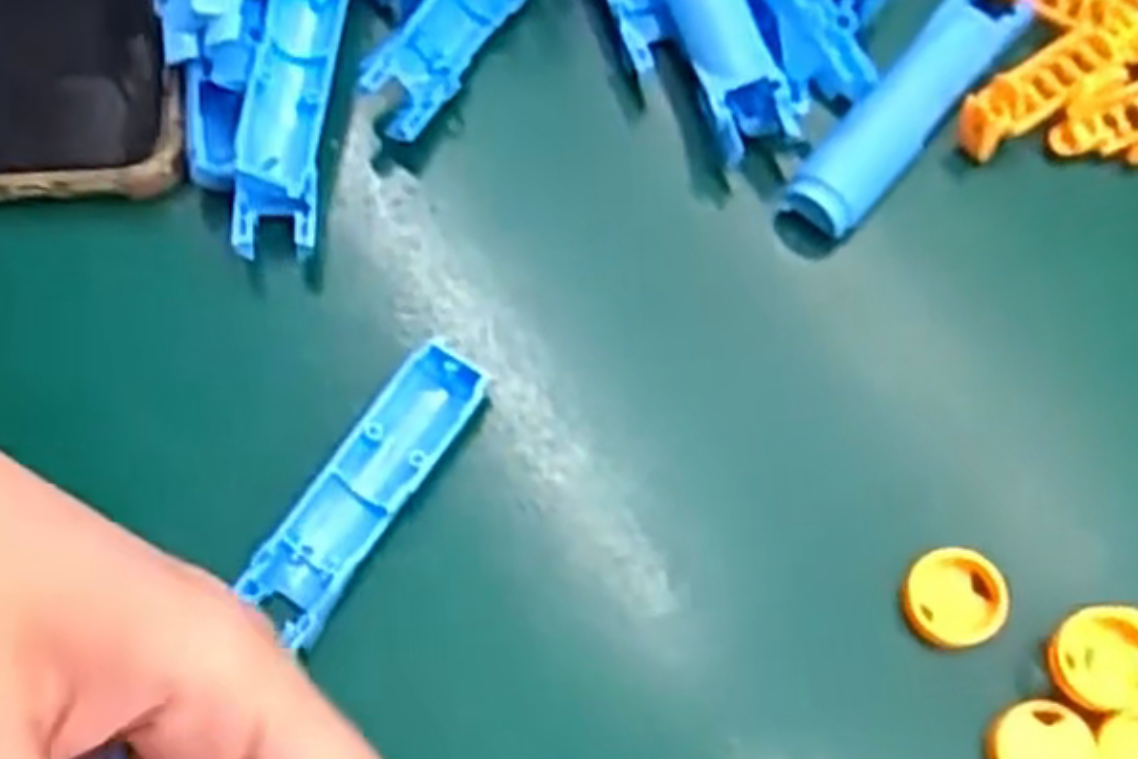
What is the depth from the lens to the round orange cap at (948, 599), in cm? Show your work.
Opposite edges: (899, 599), (1010, 599)
Physical size across the line of sight ≈ 2.3 cm
Size in pixels = 1010 - 899 = 111 px
Focal length ≈ 1340 px
Depth = focal length · physical size / size in pixels = 1340 · 2.3 / 111 = 27.8 cm
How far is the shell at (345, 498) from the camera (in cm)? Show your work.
Opposite edges: (460, 357), (270, 623)
Physical size across the line of sight ≈ 7.1 cm
Size in pixels = √((460 - 270)² + (623 - 357)²) = 327 px
Depth = focal length · physical size / size in pixels = 1340 · 7.1 / 327 = 29.1 cm
